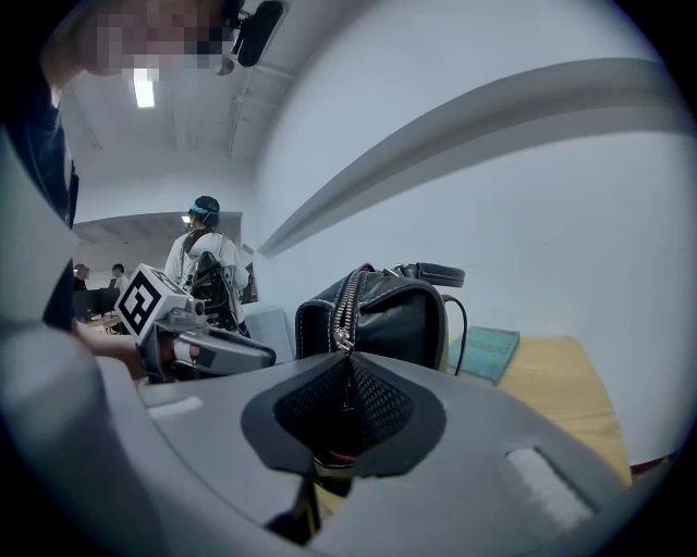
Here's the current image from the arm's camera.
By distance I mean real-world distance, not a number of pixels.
Input: Please determine how far apart point (473, 347) and point (391, 135) are. No need to be exact.
Output: About 71 cm.
Input: For point (473, 347) and the zipper @ (350, 305), which is farther from the camera?
Output: Point (473, 347).
Input: Find the depth of point (269, 239). No need to be exact.
Output: About 154 cm.
Input: Point (484, 207) and point (416, 181): which of them is farther from the lens?
Output: Point (416, 181).
Input: Point (219, 155) — depth? No need to be exact.
Output: About 165 cm.
Input: Camera-to-point (391, 135) range? No need to be exact.
Output: About 46 cm.
